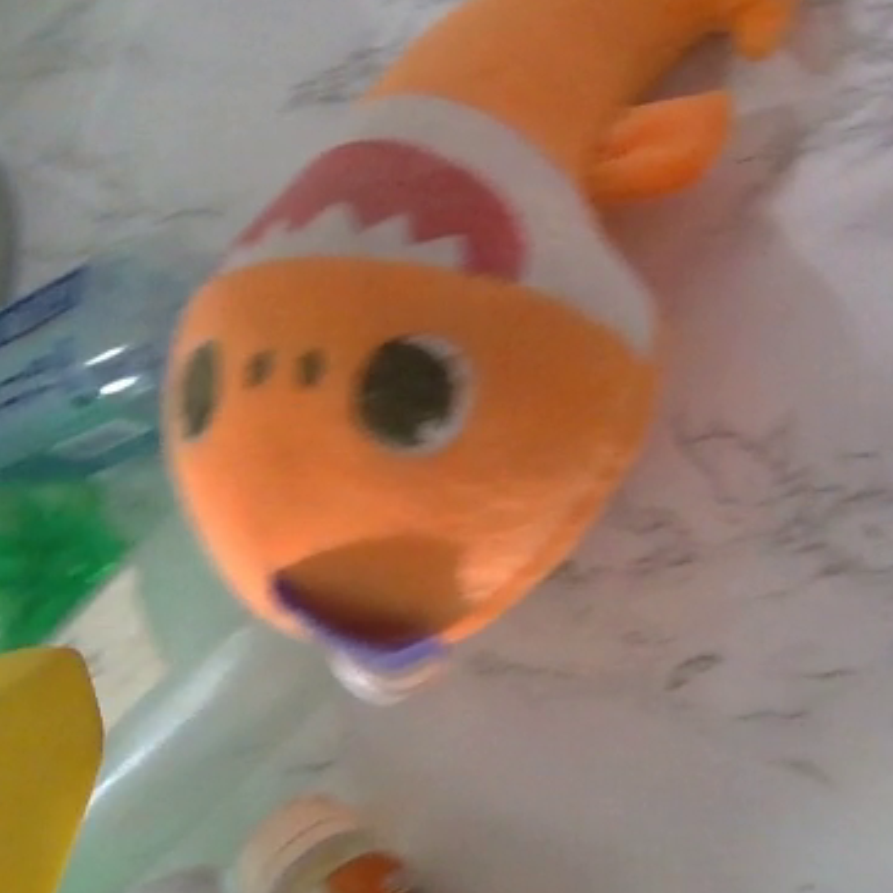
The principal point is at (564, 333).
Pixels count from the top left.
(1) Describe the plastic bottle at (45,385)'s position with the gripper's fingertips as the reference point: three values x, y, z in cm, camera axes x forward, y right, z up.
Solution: (20.3, -16.1, 2.0)
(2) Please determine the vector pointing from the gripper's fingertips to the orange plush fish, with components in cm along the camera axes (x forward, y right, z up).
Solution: (9.7, -3.0, 3.1)
